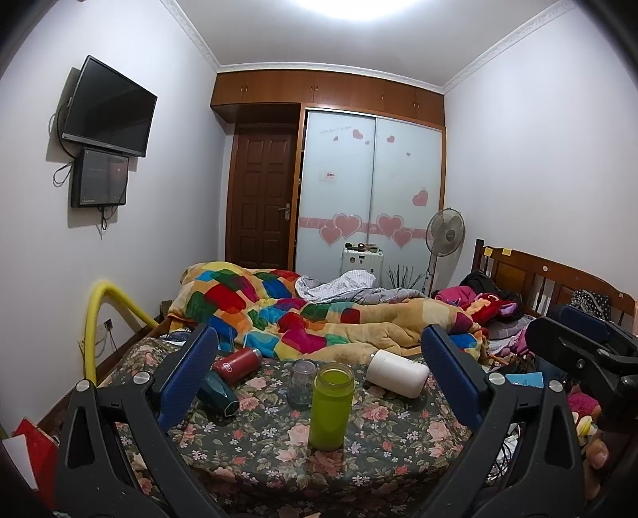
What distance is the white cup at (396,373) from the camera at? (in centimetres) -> 47.7 centimetres
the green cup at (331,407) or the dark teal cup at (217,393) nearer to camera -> the green cup
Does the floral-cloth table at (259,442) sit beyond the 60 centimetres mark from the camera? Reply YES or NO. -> NO
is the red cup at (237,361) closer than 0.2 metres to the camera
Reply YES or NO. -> NO
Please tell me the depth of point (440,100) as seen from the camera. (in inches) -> 85.1 inches
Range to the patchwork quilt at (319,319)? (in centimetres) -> 104.0 centimetres
